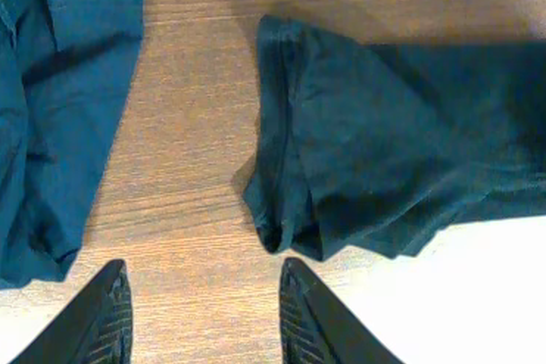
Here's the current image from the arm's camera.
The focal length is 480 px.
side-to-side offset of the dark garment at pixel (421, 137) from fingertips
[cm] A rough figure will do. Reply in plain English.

17 centimetres to the right to line up with the dark garment at pixel (421, 137).

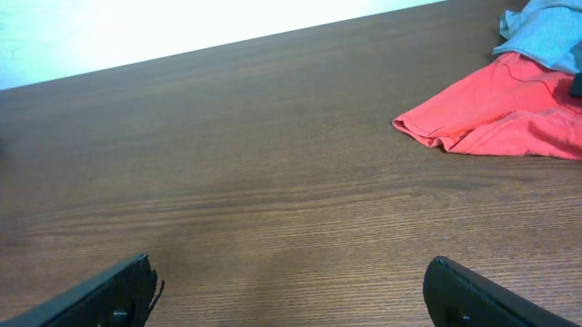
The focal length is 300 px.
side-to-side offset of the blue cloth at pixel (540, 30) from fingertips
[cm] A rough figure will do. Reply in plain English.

30 centimetres to the right to line up with the blue cloth.

